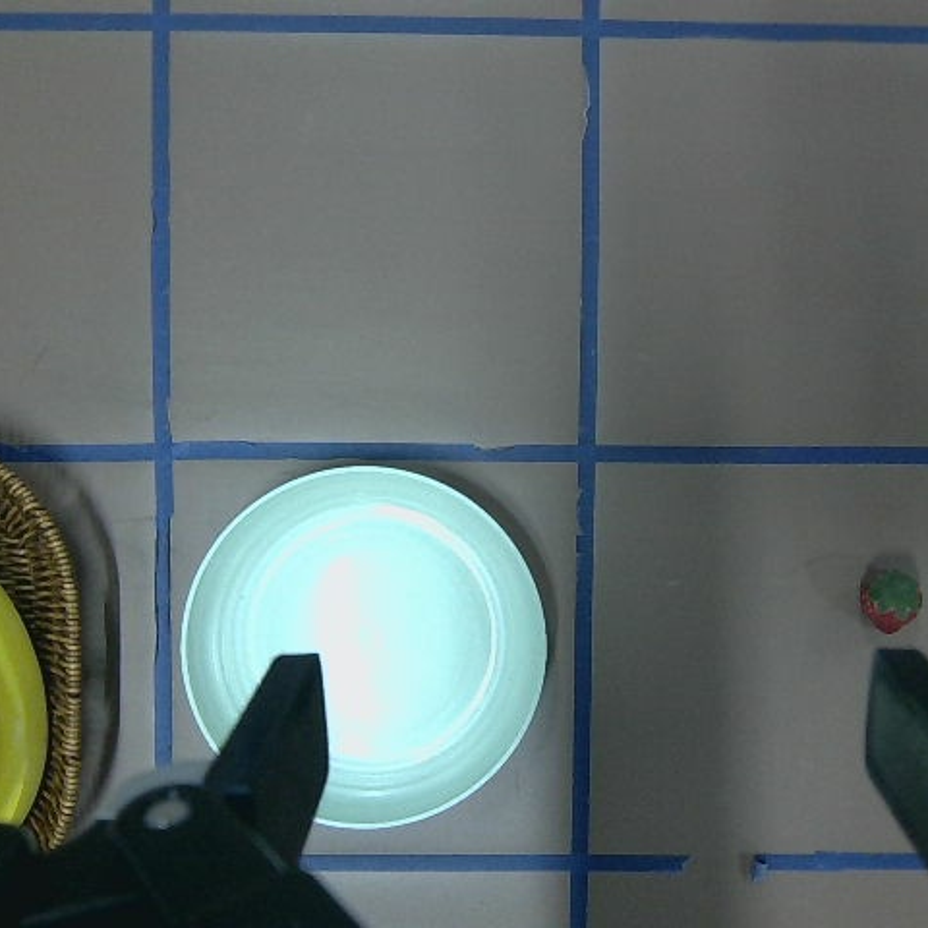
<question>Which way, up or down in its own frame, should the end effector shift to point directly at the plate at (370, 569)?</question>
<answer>down</answer>
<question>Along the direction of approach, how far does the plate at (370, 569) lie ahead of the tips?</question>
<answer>13.1 inches</answer>
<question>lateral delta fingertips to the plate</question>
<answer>left 4.3 inches</answer>
